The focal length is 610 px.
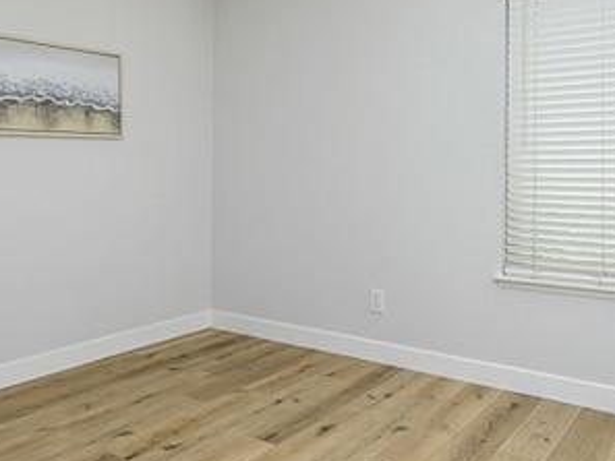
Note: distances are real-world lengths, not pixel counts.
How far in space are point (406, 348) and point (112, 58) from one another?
2426mm

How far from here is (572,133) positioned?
2873 millimetres

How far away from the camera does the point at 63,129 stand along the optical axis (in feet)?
11.2

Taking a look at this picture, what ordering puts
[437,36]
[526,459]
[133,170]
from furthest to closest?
[133,170], [437,36], [526,459]

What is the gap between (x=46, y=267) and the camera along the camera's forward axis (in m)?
3.42

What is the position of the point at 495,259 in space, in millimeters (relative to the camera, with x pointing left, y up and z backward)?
(-983, -148, -3133)

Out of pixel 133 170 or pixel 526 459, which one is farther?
pixel 133 170

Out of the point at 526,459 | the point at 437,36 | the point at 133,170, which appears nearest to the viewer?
the point at 526,459

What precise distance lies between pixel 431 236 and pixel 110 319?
1992 millimetres

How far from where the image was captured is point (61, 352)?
350 cm

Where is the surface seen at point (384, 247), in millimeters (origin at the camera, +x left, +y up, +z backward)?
(-454, -94, -3554)

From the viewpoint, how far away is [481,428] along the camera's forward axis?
2683 mm

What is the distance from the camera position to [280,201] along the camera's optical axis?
4014 mm

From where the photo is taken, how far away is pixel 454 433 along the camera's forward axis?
2649 mm

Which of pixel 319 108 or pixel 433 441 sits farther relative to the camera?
pixel 319 108

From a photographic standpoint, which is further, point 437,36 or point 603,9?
point 437,36

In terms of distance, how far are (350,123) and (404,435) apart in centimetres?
184

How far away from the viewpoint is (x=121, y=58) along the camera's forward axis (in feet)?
12.1

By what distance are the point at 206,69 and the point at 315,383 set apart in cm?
231

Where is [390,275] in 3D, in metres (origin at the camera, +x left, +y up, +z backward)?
(-0.49, -0.26, -3.54)

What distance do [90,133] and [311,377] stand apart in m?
1.88

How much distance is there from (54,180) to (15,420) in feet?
4.23

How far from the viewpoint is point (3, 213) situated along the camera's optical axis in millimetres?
3206
